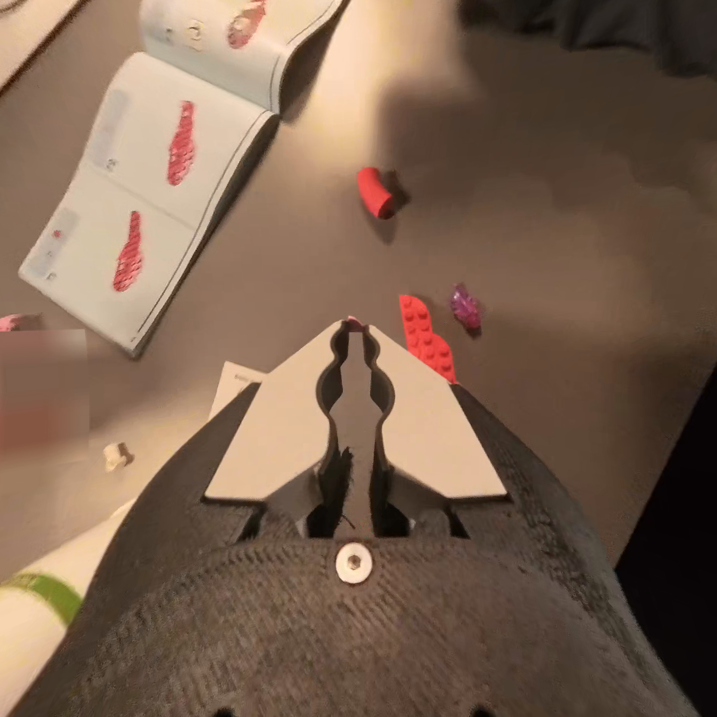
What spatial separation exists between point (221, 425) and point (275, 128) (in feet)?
0.729

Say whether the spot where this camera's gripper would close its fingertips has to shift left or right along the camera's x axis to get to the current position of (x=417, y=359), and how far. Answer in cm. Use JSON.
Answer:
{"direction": "right", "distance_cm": 2.1}

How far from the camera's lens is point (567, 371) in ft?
0.559

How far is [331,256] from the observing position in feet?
0.648

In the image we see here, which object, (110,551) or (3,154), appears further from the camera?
(3,154)

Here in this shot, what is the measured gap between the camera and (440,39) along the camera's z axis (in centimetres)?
19.7

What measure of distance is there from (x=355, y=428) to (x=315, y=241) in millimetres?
124

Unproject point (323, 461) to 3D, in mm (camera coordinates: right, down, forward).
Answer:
(-8, 24, 71)

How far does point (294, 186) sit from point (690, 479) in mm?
377

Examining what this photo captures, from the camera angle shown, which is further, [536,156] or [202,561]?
[536,156]

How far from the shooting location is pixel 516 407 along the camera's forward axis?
0.173 metres

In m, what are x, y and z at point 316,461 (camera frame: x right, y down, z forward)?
(-0.010, 0.024, 0.071)

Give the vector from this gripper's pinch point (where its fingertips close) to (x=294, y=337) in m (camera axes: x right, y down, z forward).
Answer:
(-0.042, 0.001, 0.045)

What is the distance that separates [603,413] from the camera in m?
0.166

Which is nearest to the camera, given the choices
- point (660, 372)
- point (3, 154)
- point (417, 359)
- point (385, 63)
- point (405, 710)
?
point (405, 710)

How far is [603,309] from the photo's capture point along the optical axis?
17.0 centimetres

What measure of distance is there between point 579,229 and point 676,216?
0.049 metres

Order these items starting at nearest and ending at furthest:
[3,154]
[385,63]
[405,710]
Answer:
[405,710], [385,63], [3,154]

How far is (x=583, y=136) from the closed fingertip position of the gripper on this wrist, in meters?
0.179

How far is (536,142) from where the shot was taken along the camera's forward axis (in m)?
0.183

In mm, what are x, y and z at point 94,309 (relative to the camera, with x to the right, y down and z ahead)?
(-193, -36, 219)

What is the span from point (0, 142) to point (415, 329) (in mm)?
373

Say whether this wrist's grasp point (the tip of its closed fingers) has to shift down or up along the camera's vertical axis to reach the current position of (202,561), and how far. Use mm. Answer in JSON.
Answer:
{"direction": "down", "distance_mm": 50}

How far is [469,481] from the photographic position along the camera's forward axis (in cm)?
6.8

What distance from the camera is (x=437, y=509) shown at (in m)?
0.064

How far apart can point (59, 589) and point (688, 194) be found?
0.366 meters
